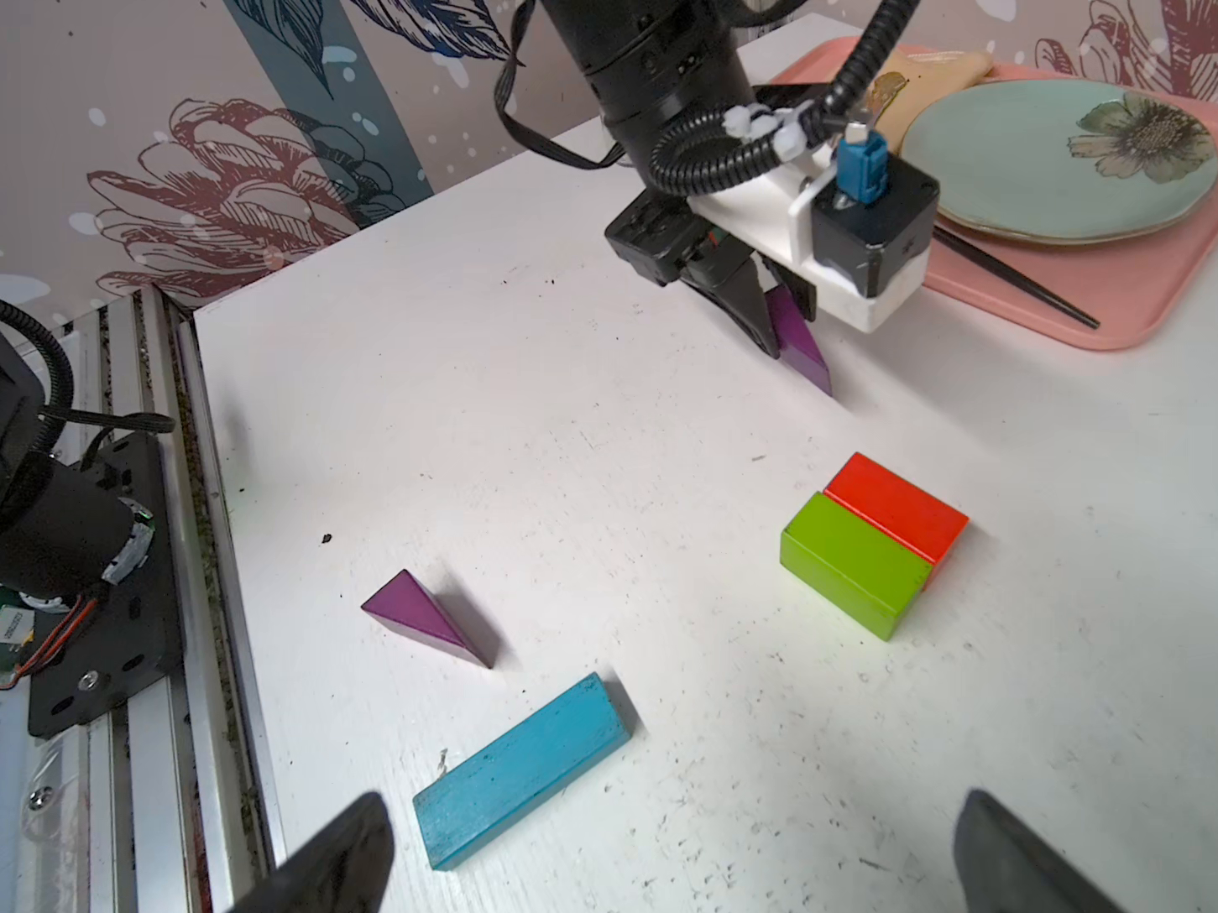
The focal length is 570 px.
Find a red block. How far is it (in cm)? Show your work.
Pixel: (871, 491)
Opposite edges: (845, 465), (950, 547)
Size in the image = √((950 − 845)² + (547 − 465)²) = 133 px
Real size ≈ 5.8 cm
Depth = focal length × real size ÷ size in the image = 570 × 5.8 ÷ 133 = 24.9 cm
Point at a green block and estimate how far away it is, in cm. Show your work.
Pixel: (859, 568)
Opposite edges: (827, 598), (875, 527)
Size in the image = √((875 − 827)² + (598 − 527)²) = 86 px
Real size ≈ 3.7 cm
Depth = focal length × real size ÷ size in the image = 570 × 3.7 ÷ 86 = 24.5 cm
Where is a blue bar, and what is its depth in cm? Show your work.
Pixel: (574, 732)
Opposite edges: (493, 741), (538, 804)
Size in the image = √((538 − 493)² + (804 − 741)²) = 77 px
Real size ≈ 3.2 cm
Depth = focal length × real size ÷ size in the image = 570 × 3.2 ÷ 77 = 23.7 cm
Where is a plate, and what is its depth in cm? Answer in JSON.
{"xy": [1061, 162], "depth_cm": 41.2}
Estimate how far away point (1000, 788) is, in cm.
22.3
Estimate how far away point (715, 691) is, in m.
0.259
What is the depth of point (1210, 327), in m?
0.327
